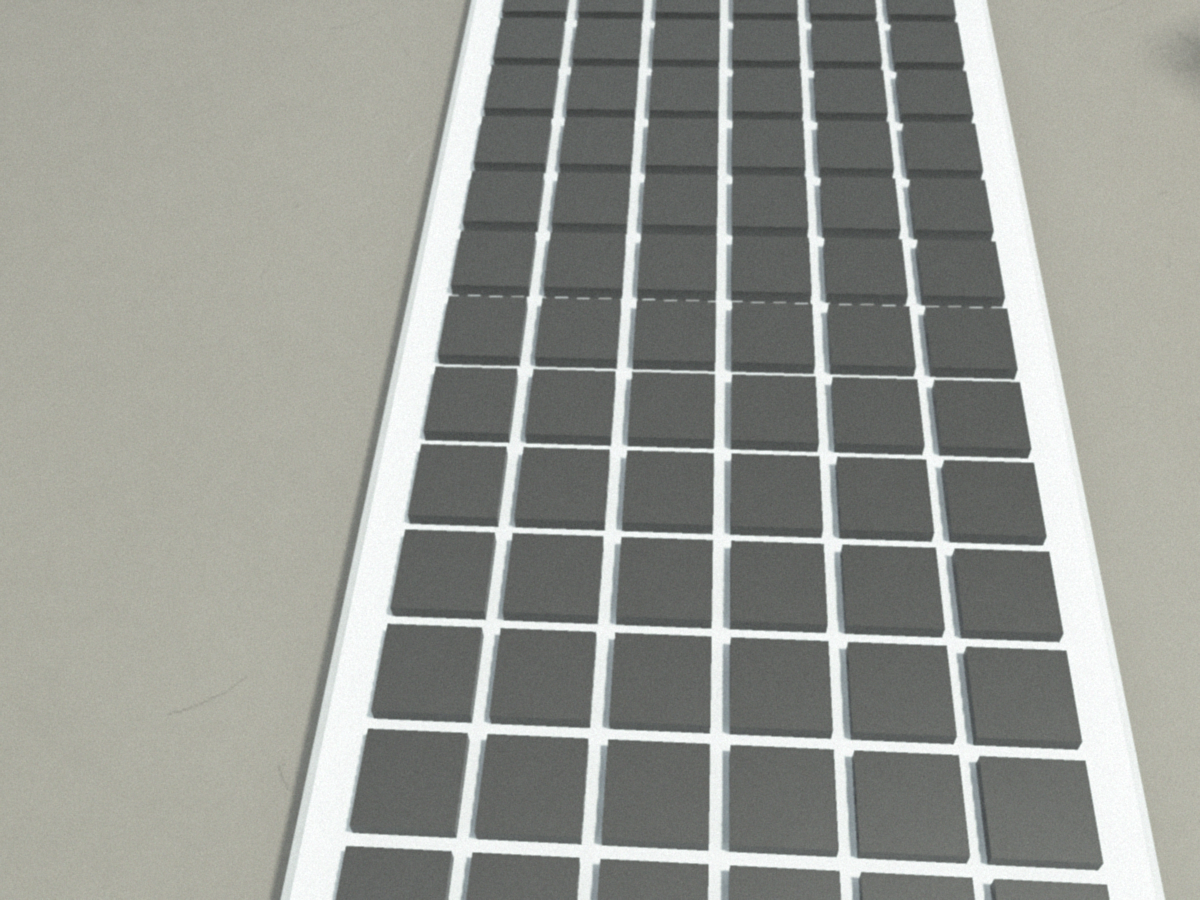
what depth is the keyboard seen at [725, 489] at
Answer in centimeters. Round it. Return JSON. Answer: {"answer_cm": 24}
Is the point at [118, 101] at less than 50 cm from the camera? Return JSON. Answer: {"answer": true}
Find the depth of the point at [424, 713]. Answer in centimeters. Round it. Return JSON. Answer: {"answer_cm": 21}
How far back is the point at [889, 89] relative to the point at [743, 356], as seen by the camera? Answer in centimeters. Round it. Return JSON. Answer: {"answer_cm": 5}
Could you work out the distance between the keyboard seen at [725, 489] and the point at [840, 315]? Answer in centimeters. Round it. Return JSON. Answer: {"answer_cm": 5}
